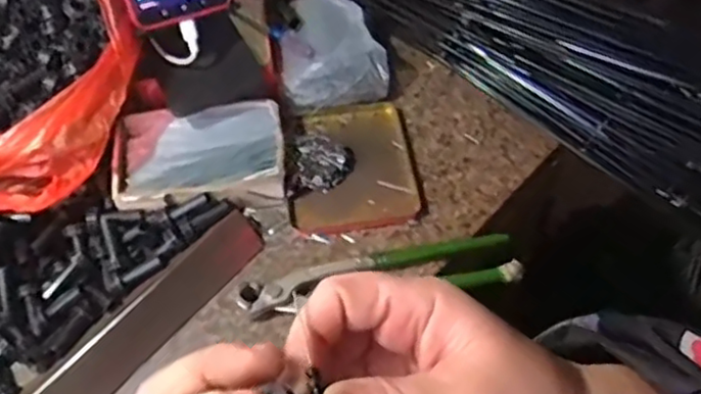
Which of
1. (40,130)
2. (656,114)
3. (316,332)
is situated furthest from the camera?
(656,114)

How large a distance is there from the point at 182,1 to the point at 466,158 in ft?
0.837

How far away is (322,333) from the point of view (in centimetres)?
23.6

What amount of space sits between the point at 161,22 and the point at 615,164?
1.199 feet

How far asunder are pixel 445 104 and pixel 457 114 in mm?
15

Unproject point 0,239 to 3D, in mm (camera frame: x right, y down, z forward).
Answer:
(-250, 30, 489)

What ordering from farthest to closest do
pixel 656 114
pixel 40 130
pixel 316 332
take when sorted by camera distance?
1. pixel 656 114
2. pixel 40 130
3. pixel 316 332

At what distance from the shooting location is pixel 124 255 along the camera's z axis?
49.2 centimetres

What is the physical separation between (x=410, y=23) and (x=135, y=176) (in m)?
0.271

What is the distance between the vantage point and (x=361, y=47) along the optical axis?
1.906 feet

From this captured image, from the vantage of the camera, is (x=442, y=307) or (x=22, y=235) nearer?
(x=442, y=307)

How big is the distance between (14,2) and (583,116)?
0.453 metres

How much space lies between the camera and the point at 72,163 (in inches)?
19.42

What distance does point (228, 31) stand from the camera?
56.9 cm

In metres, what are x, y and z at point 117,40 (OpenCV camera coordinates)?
(-0.171, -0.115, 0.493)

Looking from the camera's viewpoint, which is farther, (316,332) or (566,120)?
(566,120)

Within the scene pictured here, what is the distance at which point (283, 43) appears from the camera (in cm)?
57.2

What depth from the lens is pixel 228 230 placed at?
1.645 feet

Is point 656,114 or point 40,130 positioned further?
point 656,114

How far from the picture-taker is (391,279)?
0.244 meters

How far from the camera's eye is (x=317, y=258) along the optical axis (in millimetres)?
507

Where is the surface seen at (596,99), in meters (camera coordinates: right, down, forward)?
(0.198, -0.079, 0.543)

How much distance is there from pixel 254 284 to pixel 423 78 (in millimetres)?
251
